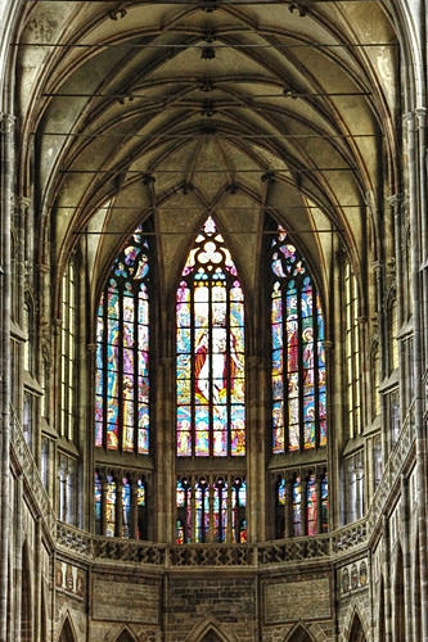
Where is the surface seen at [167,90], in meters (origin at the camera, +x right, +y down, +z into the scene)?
(-1.28, -6.39, 50.99)

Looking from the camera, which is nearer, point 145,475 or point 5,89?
point 5,89

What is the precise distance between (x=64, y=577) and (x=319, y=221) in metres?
13.2

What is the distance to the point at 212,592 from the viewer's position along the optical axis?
53449 millimetres

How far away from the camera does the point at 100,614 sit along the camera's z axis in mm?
51857

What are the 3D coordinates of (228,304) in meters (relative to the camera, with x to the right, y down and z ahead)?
(0.44, -0.50, 56.80)

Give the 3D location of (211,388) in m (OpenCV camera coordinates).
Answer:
(-0.08, 2.08, 56.31)

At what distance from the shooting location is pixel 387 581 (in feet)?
150

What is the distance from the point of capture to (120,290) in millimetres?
56196

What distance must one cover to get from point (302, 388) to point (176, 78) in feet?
35.1

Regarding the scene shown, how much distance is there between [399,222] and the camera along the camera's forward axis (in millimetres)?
44648

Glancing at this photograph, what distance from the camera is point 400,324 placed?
43696mm

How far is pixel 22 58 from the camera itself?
44.2 metres

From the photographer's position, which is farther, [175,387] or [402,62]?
[175,387]

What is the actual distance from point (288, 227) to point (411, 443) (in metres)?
16.4

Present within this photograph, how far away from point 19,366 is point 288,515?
14140mm

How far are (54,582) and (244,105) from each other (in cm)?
1434

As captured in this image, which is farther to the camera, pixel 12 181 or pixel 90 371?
pixel 90 371

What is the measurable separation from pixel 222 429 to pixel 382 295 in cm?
985

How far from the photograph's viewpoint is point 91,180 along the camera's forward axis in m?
52.0

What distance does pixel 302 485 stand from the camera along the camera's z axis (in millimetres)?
54221
